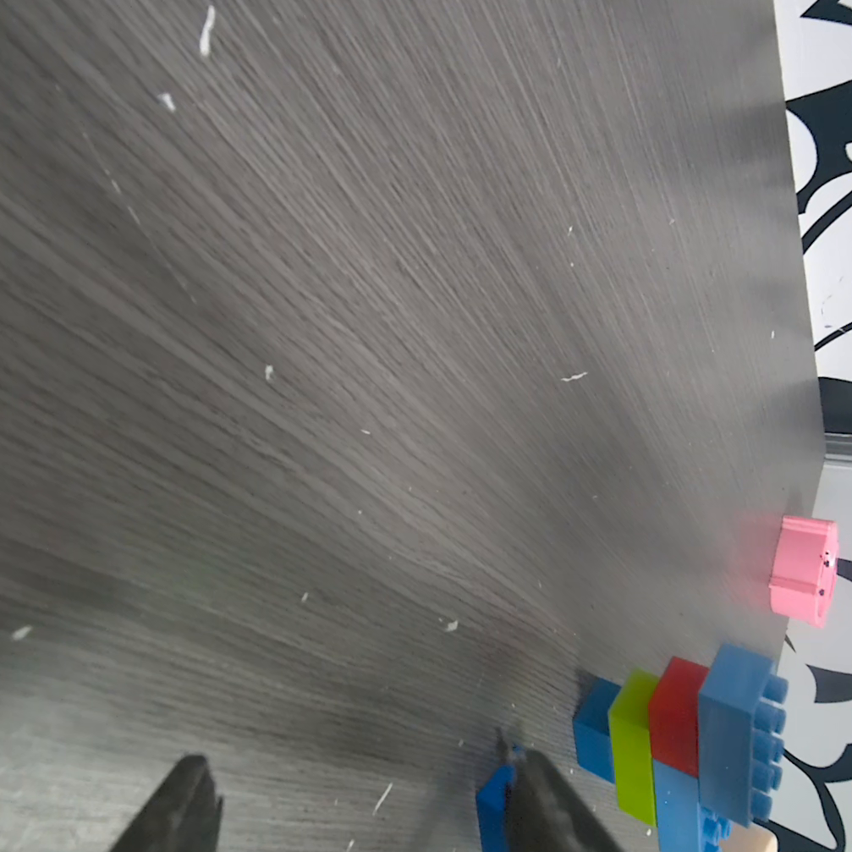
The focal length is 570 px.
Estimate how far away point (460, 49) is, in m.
0.173
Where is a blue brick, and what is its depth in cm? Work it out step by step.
Pixel: (739, 699)
Edges: (735, 821), (745, 650)
Apparent size = √((745 − 735)² + (821 − 650)²) = 171 px
Physical size ≈ 6.8 cm
Distance = focal length × physical size ÷ apparent size = 570 × 6.8 ÷ 171 = 22.7 cm
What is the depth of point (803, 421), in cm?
62.8
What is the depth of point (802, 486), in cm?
67.0
